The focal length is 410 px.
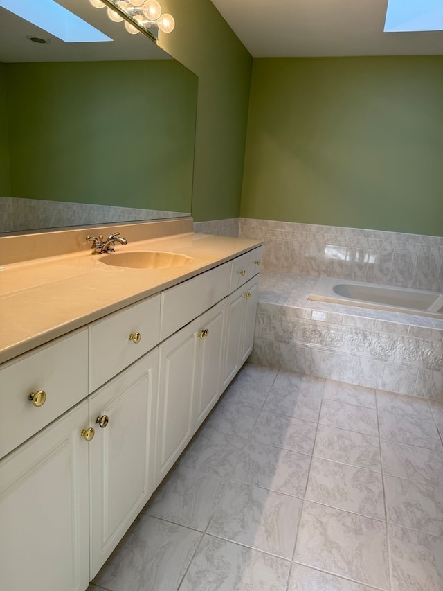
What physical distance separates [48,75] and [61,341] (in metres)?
1.03

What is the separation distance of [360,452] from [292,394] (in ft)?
1.88

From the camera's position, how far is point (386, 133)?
339 cm

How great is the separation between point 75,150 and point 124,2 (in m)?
0.73

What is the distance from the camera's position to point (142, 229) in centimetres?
208

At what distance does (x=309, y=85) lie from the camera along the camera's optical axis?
351 cm

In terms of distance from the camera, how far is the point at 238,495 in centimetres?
157

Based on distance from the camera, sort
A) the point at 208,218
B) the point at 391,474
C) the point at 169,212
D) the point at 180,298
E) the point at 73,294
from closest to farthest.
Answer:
1. the point at 73,294
2. the point at 180,298
3. the point at 391,474
4. the point at 169,212
5. the point at 208,218

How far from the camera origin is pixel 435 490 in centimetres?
168

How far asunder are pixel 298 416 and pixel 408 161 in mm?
2395

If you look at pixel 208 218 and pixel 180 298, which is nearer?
pixel 180 298

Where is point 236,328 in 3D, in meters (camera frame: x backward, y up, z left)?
(-2.21, -0.18, -0.08)

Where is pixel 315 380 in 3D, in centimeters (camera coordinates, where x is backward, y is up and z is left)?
(-264, -54, -60)

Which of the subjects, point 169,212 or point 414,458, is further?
point 169,212

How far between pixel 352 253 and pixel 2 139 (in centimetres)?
304

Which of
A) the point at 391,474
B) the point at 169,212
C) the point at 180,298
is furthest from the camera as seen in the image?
the point at 169,212

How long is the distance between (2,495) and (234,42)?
328 cm

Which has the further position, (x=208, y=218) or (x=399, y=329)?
(x=208, y=218)

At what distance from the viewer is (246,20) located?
9.20ft

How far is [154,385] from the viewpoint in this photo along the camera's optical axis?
1.27 metres

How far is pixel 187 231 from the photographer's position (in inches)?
103

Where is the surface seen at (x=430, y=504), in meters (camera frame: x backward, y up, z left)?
(-1.60, -0.81, -0.81)

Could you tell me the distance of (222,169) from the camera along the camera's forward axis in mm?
3223
